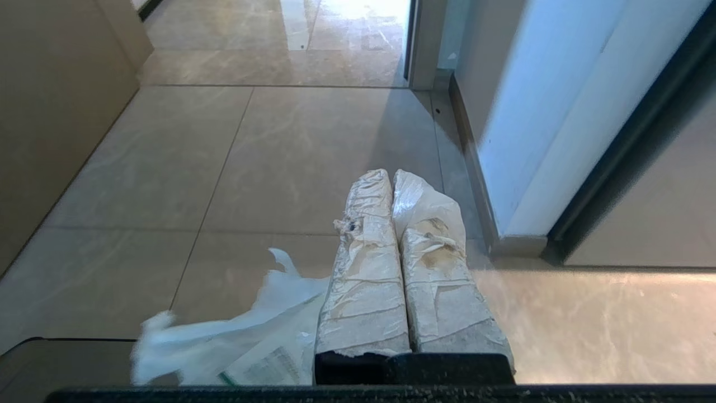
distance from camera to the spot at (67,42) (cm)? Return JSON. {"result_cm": 99.2}
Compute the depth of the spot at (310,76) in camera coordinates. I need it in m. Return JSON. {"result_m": 1.352}
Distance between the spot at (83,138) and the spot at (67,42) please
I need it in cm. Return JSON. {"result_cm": 26.3}
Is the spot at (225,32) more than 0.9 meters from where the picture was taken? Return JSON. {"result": true}
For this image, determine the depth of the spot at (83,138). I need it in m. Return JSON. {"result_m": 1.048}
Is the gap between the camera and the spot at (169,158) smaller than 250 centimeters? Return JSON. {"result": true}
